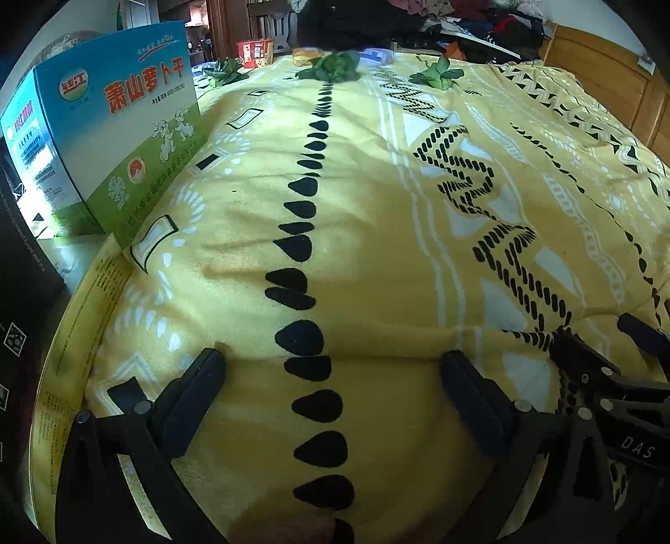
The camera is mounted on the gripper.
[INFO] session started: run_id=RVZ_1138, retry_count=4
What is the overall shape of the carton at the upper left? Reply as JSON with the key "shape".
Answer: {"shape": "rectangular box"}
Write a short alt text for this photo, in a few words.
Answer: Black grippers over yellow patterned cloth
Is distance camera to the point at [508, 270] smaller than 70 mm?
Answer: no
Give me the range from the camera to the yellow patterned blanket at [377, 234]. Answer in mm.
Answer: 137
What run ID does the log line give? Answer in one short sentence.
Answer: The run ID is RVZ_1138.
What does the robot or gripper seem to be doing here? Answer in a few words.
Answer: Handling or spreading out fabric
What's the depth of the point at [322, 185] in this frame in mm?
Answer: 163
